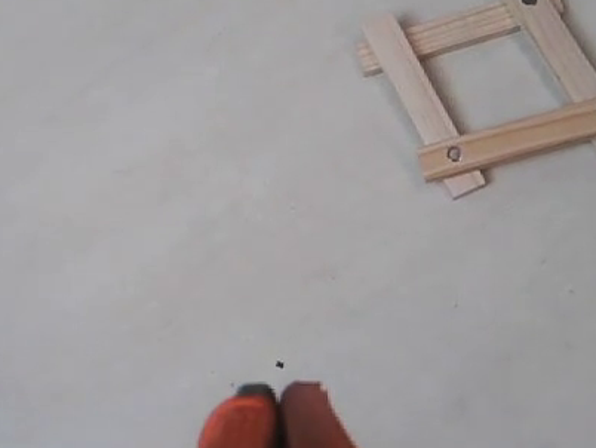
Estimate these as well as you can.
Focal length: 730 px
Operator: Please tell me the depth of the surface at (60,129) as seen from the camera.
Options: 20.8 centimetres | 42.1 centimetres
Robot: 42.1 centimetres
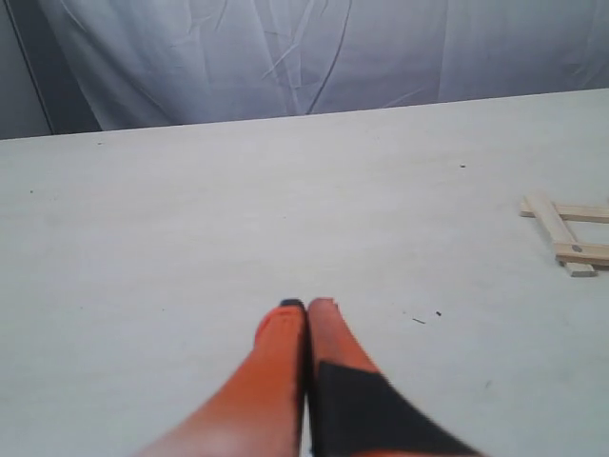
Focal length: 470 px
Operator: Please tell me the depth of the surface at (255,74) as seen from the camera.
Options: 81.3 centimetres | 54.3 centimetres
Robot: 81.3 centimetres
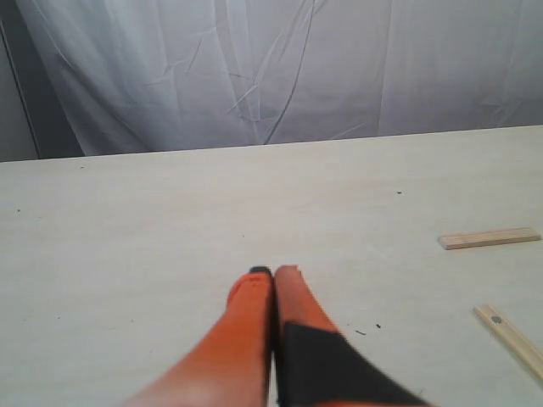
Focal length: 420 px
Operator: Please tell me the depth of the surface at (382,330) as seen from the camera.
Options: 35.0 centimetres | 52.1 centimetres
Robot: 35.0 centimetres
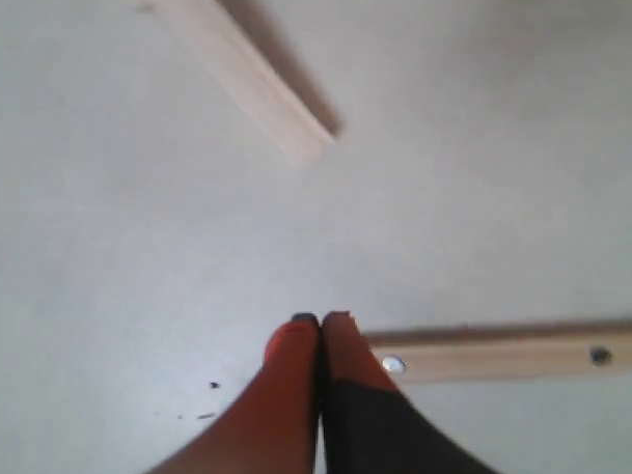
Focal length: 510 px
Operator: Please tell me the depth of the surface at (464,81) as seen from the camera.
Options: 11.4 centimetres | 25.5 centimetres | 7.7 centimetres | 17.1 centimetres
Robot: 17.1 centimetres
